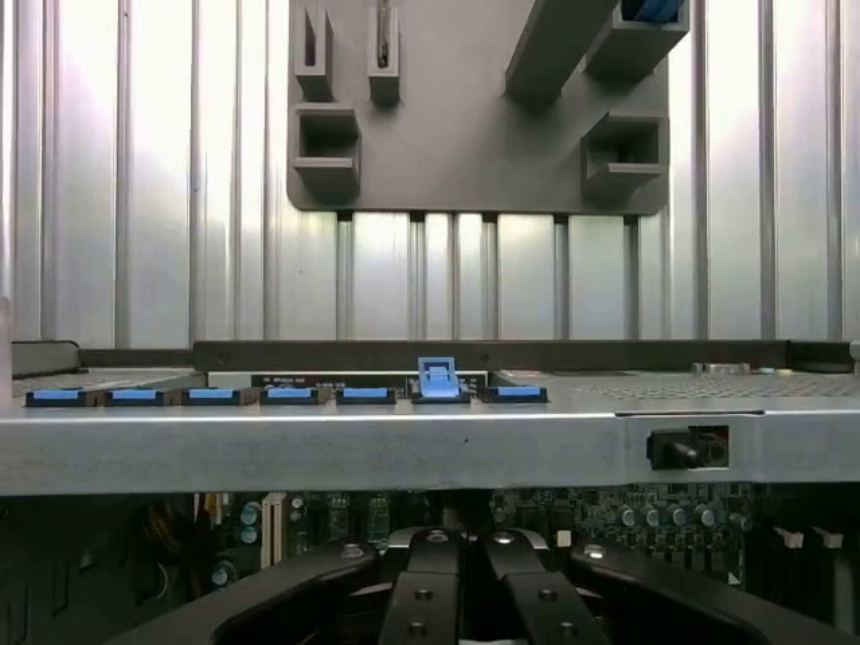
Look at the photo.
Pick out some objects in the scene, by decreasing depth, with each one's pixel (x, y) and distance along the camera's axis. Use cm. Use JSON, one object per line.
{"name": "gray plastic holder", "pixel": [434, 105], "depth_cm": 28.5}
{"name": "gray plastic holder", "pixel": [621, 153], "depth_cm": 27.9}
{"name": "green circuit board", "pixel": [694, 527], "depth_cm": 27.2}
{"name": "gray plastic holder", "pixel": [625, 50], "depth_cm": 26.7}
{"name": "metal server chassis", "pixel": [591, 430], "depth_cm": 12.0}

